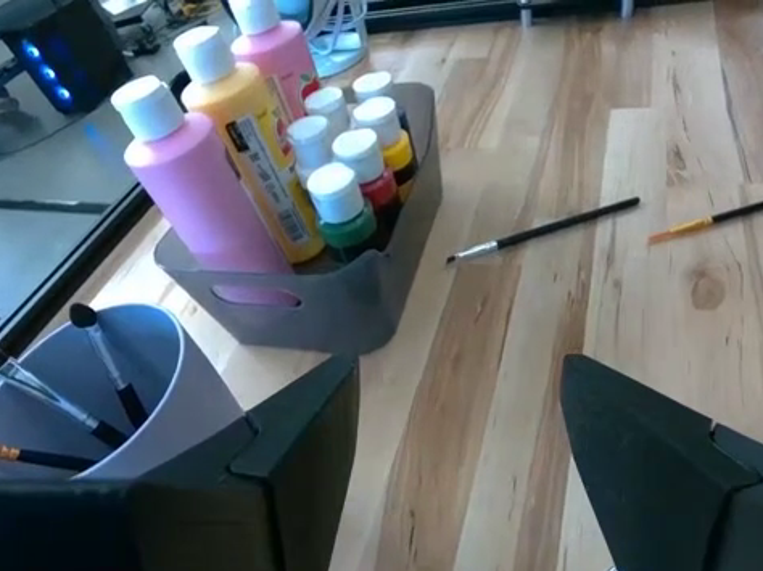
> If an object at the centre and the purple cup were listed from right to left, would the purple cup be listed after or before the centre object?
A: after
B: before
A
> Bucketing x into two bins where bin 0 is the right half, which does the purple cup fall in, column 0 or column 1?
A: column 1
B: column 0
A
